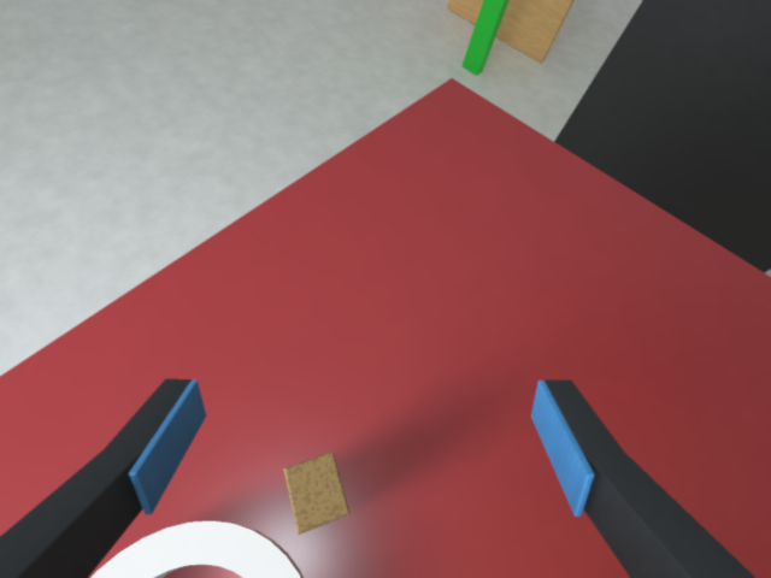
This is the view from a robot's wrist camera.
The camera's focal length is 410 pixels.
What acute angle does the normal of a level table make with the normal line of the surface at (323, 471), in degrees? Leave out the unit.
0
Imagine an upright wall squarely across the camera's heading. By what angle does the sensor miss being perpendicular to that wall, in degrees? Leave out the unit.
32
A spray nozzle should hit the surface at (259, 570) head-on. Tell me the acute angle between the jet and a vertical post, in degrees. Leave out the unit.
0
